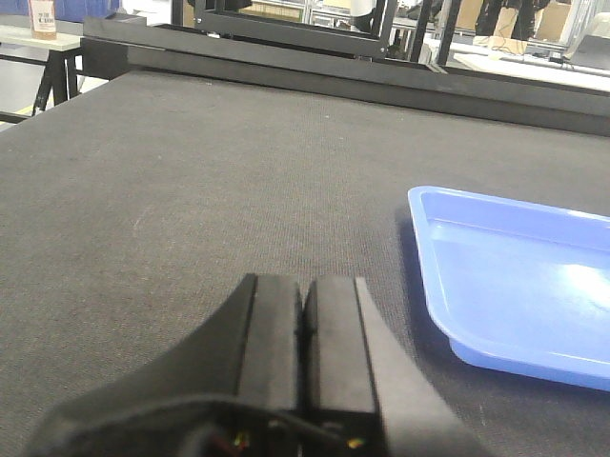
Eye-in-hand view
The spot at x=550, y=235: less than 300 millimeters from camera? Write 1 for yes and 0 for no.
0

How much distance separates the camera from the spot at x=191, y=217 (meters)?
0.446 meters

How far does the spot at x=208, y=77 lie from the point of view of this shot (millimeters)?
945 millimeters

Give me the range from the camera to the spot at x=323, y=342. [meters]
0.086 meters

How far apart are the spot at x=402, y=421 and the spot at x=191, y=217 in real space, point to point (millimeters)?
396 millimeters

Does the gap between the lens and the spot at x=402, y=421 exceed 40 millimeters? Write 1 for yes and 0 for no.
1

